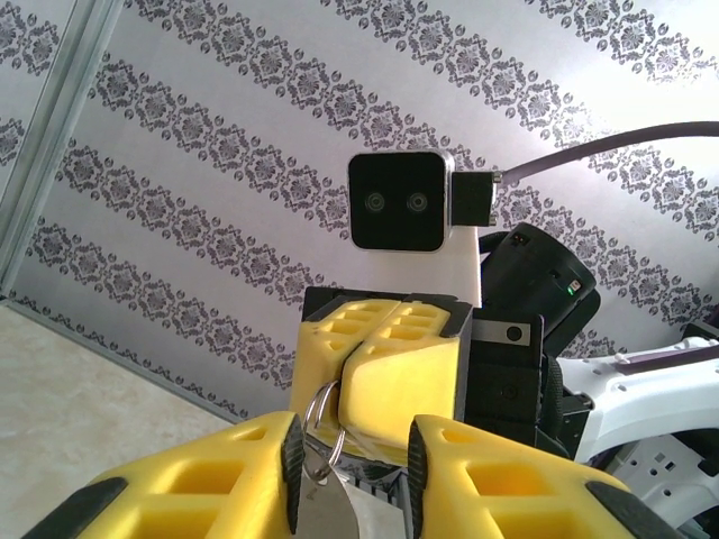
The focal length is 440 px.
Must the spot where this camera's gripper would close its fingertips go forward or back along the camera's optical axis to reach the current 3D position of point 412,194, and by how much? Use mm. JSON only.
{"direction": "forward", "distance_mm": 90}

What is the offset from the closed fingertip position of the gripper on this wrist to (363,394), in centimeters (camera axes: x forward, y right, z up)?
(1.6, 0.2, 0.4)

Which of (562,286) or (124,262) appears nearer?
(562,286)

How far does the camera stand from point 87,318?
0.71m

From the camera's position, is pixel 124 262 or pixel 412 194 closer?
pixel 412 194

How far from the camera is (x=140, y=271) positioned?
689mm

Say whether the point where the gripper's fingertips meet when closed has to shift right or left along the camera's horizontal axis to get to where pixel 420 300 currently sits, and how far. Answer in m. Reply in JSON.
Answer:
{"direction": "right", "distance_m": 0.025}

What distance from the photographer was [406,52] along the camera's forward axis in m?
0.61

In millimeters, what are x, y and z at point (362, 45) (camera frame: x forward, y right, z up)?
(609, 14, 315)

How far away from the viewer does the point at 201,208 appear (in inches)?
26.17

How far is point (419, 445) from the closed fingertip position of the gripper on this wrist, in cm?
1.7

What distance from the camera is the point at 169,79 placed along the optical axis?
0.63 m

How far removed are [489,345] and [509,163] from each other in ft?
1.71

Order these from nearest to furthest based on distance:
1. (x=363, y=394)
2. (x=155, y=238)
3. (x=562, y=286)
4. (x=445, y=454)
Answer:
(x=445, y=454) → (x=363, y=394) → (x=562, y=286) → (x=155, y=238)

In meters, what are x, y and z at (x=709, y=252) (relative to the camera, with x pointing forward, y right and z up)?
(0.661, 0.541, 0.032)

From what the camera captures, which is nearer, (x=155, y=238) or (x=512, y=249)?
(x=512, y=249)

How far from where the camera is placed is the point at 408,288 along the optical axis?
0.20 metres

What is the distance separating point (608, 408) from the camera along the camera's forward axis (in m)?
0.29

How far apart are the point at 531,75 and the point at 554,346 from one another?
1.612 feet

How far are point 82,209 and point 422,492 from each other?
74.0 cm

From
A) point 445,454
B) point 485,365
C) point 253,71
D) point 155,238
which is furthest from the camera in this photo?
point 155,238

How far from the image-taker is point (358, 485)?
684mm

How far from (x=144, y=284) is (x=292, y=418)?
26.92 inches

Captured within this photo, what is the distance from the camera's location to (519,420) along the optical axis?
6.63 inches

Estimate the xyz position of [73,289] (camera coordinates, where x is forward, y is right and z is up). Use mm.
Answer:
(699, -444, -25)

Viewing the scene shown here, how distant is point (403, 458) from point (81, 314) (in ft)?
2.42

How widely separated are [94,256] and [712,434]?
2.591 feet
